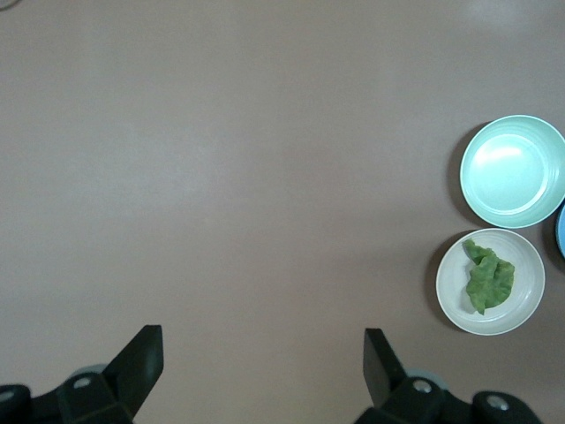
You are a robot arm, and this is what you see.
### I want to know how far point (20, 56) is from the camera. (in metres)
0.597 metres

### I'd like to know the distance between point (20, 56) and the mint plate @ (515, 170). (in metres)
0.904 metres

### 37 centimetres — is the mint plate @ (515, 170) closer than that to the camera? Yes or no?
no

